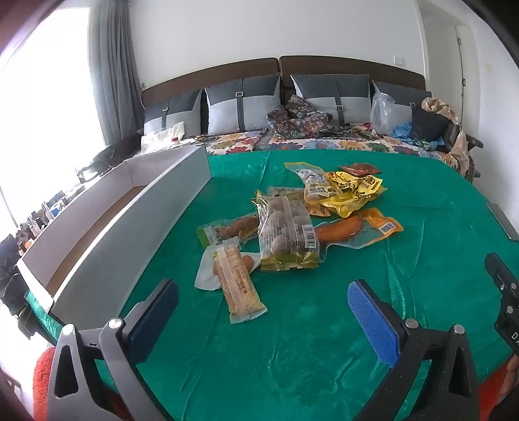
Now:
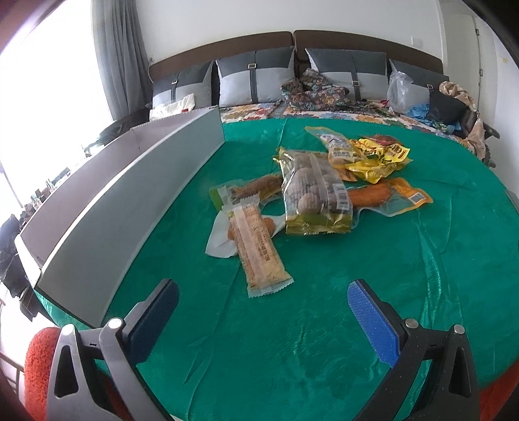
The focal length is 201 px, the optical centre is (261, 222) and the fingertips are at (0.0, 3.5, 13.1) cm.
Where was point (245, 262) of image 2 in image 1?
[227, 295]
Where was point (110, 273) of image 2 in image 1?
[112, 301]
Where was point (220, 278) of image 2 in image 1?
[207, 308]
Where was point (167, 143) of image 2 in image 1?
[160, 183]
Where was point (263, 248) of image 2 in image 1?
[241, 283]
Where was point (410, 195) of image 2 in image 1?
[381, 225]
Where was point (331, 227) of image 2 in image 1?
[301, 263]
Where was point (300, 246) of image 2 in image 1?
[274, 280]
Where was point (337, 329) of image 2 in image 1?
[304, 349]
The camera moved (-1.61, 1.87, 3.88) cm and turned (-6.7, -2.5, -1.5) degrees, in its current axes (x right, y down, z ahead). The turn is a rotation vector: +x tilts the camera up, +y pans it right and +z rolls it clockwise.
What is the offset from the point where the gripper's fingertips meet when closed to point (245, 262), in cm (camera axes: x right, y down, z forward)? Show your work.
Same point in image 1: (227, 295)
Lens distortion: too large to triangulate
Depth ~ 19.2 cm
Right of the camera = (x - centre x) * depth / focal length = (245 - 261) * 19.2 / 201 = -1.5 cm
Down from the camera = (y - centre y) * depth / focal length = (262 - 222) * 19.2 / 201 = 3.8 cm
From the fingertips = (right, down, depth) - fingertips = (-1.5, 3.8, 19.2) - (0.0, 3.5, 13.1) = (-1.5, 0.3, 6.1) cm
Between the fingers? no
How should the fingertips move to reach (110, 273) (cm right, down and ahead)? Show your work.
Same point in image 1: (112, 301)
Lens distortion: too large to triangulate
Depth ~ 18.8 cm
Right of the camera ~ -18.4 cm
Down from the camera ~ 6.2 cm
From the fingertips = (right, down, depth) - fingertips = (-18.4, 6.2, 18.8) - (0.0, 3.5, 13.1) = (-18.4, 2.7, 5.7) cm
Between the fingers? no
